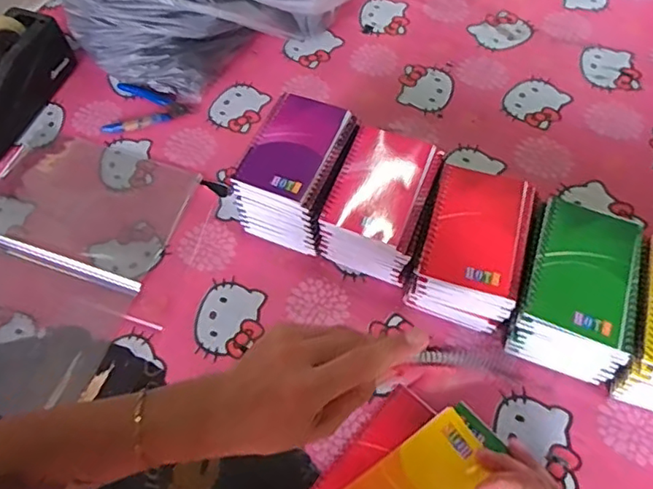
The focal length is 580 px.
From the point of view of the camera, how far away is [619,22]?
0.838m

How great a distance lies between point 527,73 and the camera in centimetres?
79.3

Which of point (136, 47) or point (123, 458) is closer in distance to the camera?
point (123, 458)

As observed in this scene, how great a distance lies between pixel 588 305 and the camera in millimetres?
537

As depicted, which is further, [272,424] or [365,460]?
[365,460]

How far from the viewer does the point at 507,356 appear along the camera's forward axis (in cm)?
60.9

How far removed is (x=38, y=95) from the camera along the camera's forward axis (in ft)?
2.542

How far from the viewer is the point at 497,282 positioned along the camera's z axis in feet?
1.798

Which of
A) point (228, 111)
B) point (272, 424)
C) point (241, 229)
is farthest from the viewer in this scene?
point (228, 111)

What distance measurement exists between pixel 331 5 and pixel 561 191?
1.253 feet

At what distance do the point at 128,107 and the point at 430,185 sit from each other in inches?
17.60

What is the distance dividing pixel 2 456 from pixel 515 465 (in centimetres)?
39.4

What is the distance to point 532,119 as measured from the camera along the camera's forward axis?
0.756m

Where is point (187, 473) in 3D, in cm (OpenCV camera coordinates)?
(-13.4, 21.2, 57.3)

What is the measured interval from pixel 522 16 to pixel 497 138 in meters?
0.242

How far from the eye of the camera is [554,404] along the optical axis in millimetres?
592

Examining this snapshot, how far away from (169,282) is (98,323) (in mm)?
87

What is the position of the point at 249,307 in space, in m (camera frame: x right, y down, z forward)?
(-0.087, 0.066, 0.644)

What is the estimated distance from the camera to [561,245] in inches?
22.14

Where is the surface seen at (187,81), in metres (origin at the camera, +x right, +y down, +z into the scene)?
(-0.194, -0.228, 0.770)

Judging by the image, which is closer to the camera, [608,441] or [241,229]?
[608,441]

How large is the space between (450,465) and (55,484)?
31.9 centimetres

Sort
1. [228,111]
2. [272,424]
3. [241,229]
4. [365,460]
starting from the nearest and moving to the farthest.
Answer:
[272,424], [365,460], [241,229], [228,111]
